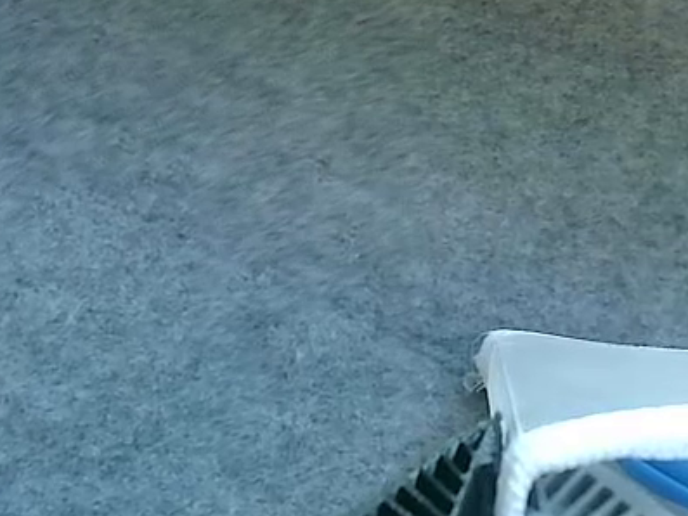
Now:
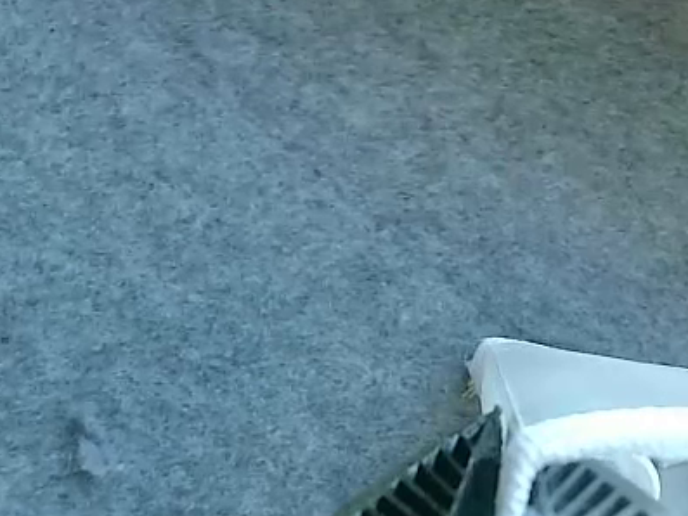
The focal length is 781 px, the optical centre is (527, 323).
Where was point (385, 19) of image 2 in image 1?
[218, 68]
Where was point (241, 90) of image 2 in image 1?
[87, 176]
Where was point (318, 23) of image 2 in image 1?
[149, 89]
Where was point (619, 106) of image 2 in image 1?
[471, 91]
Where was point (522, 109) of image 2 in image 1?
[375, 119]
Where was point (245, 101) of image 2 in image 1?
[93, 185]
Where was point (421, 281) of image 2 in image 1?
[310, 314]
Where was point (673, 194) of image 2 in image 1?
[543, 162]
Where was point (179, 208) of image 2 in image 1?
[48, 309]
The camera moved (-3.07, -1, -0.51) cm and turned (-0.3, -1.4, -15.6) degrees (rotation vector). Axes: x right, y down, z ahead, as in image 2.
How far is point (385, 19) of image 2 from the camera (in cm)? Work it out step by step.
Same point in image 1: (218, 68)
Lens distortion: small
Without the rotation = (218, 68) rotated by (0.3, 1.4, 15.6) degrees = (319, -5)
Shift in x = 319 - 385 = -66 px
Pixels from centre = 319 - 527 = -208 px
Depth = (focal length * move right - pixels from centre * move ahead) / shift = (781 * (-3.07) - (-208) * (-0.51)) / (-66) = (-2397.67 - 106.08) / (-66) = -2503.75 / (-66) = 37.9 cm
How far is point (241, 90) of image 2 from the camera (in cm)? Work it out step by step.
Same point in image 1: (87, 176)
Lens distortion: small
Without the rotation = (87, 176) rotated by (0.3, 1.4, 15.6) degrees = (166, 65)
Shift in x = 166 - 241 = -75 px
Pixels from centre = 166 - 527 = -361 px
Depth = (focal length * move right - pixels from centre * move ahead) / shift = (781 * (-3.07) - (-361) * (-0.51)) / (-75) = (-2397.67 - 184.11) / (-75) = -2581.78 / (-75) = 34.4 cm
